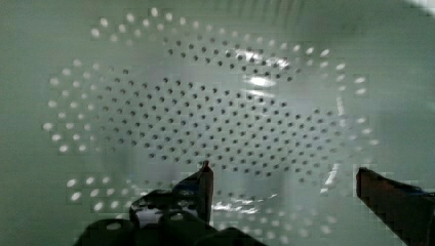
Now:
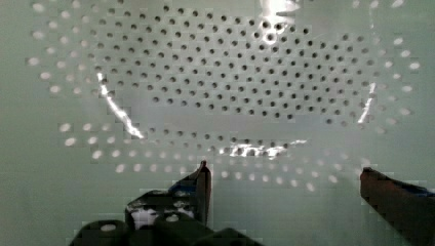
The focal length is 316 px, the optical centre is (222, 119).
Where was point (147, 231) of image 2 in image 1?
on the gripper
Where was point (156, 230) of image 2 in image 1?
on the gripper
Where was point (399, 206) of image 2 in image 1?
on the gripper
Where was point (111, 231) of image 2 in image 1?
on the gripper
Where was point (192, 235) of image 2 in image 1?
on the gripper
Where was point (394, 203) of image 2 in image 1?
on the gripper
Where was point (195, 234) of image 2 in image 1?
on the gripper
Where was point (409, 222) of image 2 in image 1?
on the gripper
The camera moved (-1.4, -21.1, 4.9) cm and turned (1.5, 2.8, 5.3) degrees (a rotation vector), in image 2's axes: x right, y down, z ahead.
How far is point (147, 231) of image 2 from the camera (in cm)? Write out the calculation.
Match in image 1: it moves with the camera, so can't triangulate
Estimated depth ~ 10.3 cm
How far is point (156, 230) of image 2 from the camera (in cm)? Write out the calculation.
Match in image 1: it moves with the camera, so can't triangulate
Estimated depth ~ 10.3 cm
